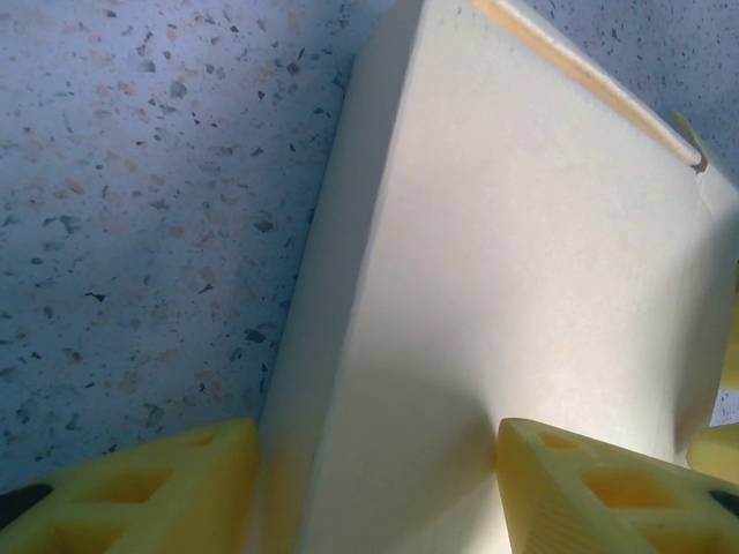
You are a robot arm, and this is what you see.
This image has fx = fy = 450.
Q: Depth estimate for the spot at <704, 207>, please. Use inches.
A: 5.1
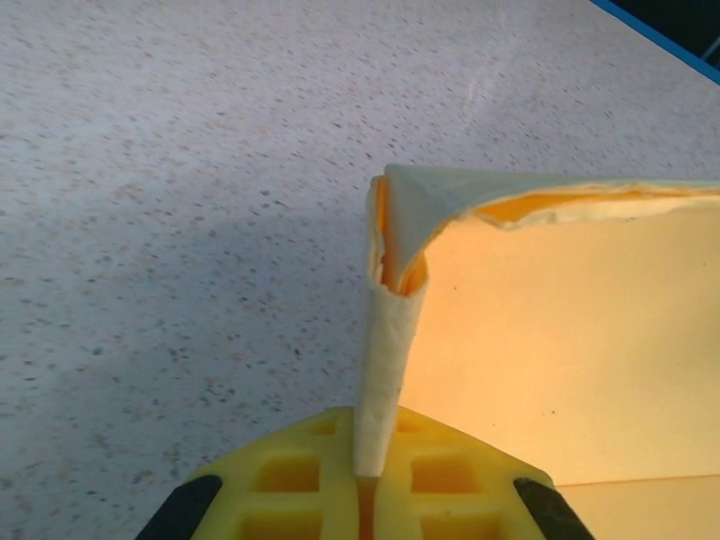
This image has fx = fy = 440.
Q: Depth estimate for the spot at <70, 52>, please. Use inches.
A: 10.6
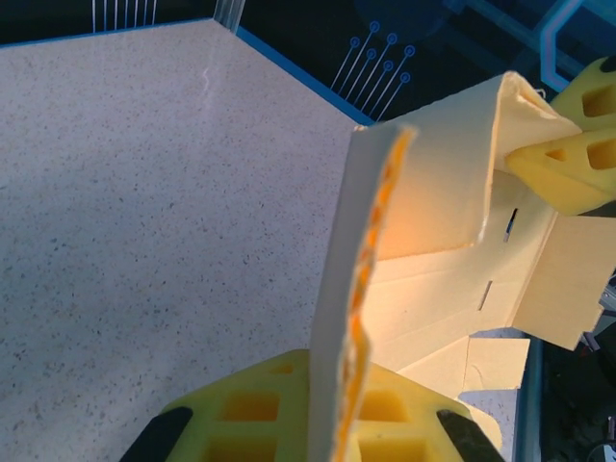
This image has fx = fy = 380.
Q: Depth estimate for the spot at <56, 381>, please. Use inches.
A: 9.9
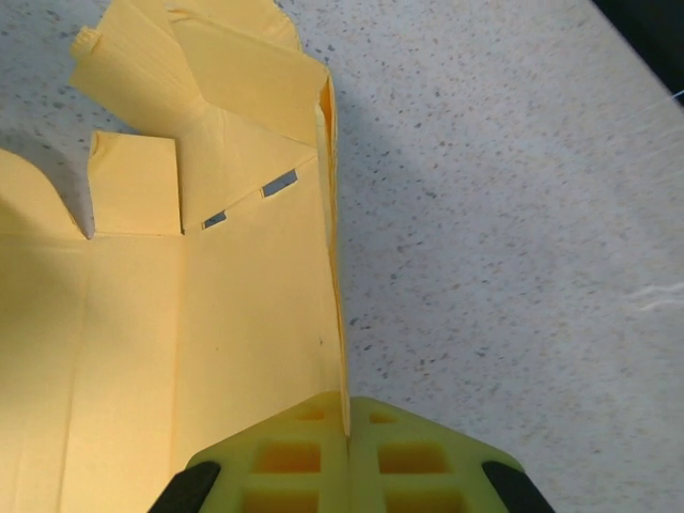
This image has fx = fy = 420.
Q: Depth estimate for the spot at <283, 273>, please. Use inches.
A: 5.7
